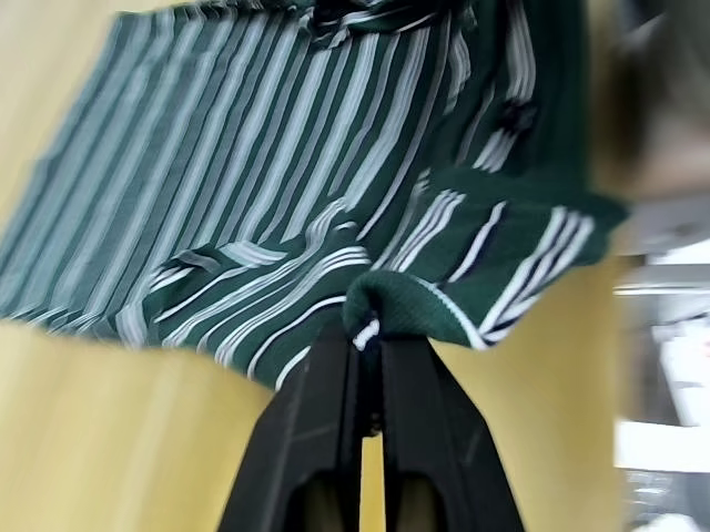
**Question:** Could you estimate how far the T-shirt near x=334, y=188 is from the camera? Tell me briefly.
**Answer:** The T-shirt near x=334, y=188 lies at roughly 21.8 cm from the camera.

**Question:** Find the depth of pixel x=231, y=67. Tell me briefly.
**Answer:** The range from the camera to pixel x=231, y=67 is 28.4 cm.

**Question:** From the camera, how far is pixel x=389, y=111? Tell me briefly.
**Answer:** Pixel x=389, y=111 is at a depth of 22.8 cm.

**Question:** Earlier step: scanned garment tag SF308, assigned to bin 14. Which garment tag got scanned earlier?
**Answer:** SF308

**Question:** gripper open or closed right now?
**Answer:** Closed, or nearly so

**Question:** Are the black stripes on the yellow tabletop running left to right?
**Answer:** The tabletop has no black stripes; it's a plain light yellowish surface.

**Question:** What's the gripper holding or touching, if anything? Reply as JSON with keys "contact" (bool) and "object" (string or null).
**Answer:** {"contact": true, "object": "striped fabric"}

